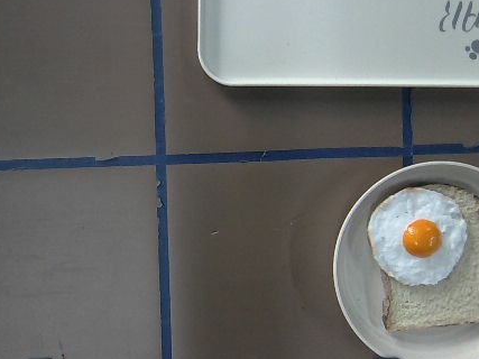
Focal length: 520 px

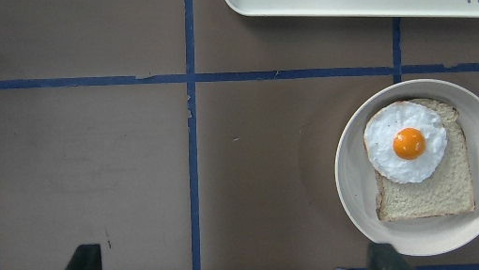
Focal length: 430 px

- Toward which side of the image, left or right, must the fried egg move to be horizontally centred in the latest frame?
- left
